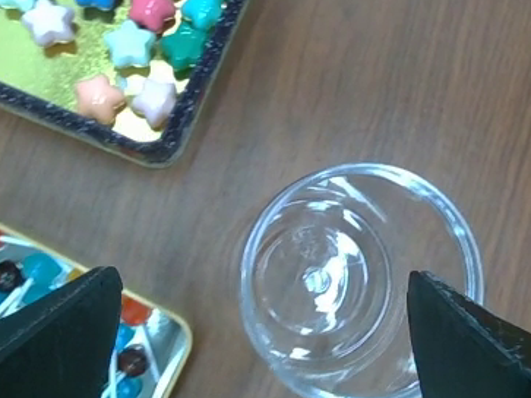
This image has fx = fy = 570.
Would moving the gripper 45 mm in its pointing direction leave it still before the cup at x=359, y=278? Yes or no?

yes

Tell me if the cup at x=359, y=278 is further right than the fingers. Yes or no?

yes

